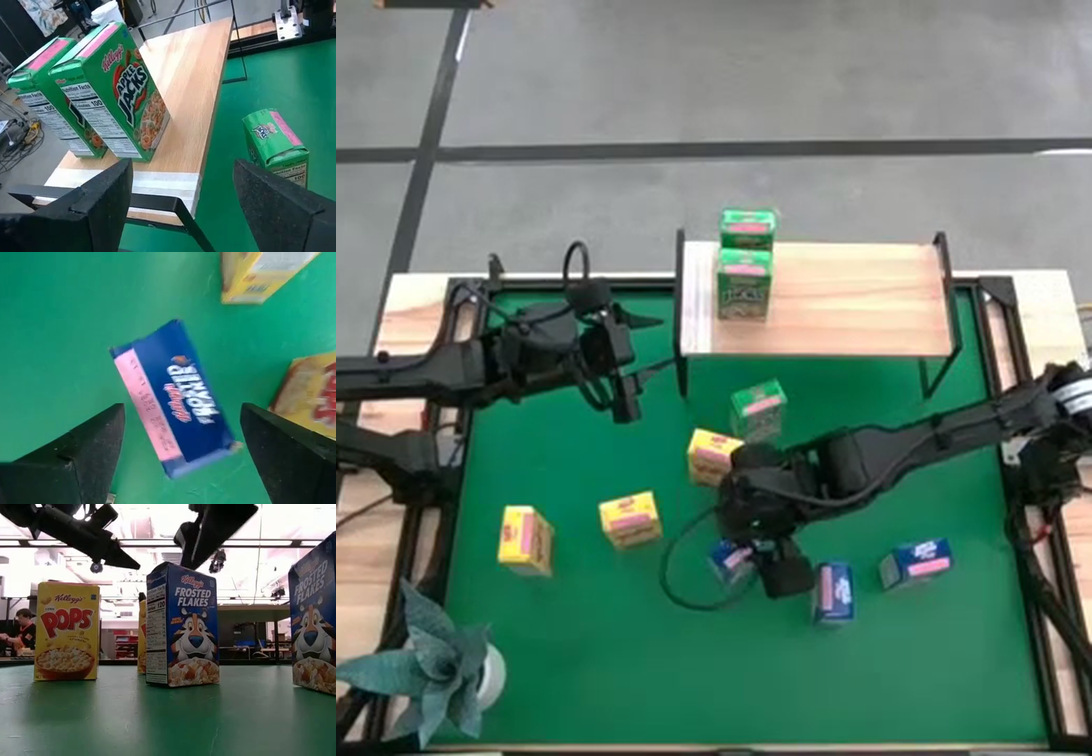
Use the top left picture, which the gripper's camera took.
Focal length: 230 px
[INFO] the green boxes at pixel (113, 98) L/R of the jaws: left
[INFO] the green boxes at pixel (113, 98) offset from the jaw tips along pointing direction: 9 centimeters
